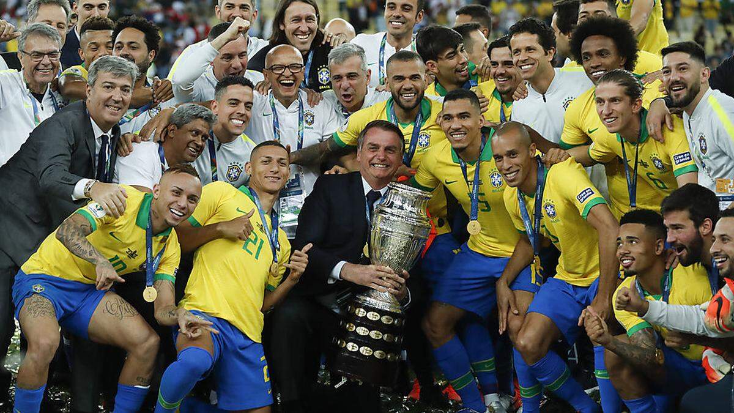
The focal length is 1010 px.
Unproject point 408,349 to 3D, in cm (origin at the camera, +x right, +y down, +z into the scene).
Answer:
(29, 98, 690)

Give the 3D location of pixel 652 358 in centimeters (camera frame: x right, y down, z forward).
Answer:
(153, 82, 542)

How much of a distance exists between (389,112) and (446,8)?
54.3 feet

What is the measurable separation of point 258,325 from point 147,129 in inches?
58.4

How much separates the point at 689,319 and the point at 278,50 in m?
3.34

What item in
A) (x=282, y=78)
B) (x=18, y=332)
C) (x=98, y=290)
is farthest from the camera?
(x=18, y=332)

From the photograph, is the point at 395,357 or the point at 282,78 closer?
the point at 395,357

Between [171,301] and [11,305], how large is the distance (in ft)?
3.78

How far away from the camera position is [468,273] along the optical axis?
21.3 feet

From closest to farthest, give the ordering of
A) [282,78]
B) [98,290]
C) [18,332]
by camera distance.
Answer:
[98,290], [282,78], [18,332]

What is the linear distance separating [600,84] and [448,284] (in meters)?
1.61

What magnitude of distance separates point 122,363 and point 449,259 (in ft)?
7.24

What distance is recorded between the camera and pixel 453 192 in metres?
6.48

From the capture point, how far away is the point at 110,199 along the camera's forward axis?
5426mm

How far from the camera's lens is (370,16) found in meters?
22.1

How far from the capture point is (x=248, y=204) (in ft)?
19.9

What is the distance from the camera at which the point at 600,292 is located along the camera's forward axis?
5.73 metres

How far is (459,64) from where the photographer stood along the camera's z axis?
7.05 metres

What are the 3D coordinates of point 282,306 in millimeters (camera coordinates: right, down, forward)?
(-512, 610, 6152)

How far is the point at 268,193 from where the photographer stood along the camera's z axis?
6.18 metres

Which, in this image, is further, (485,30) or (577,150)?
(485,30)

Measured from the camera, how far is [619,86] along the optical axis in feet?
19.0

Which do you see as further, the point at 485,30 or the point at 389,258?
the point at 485,30
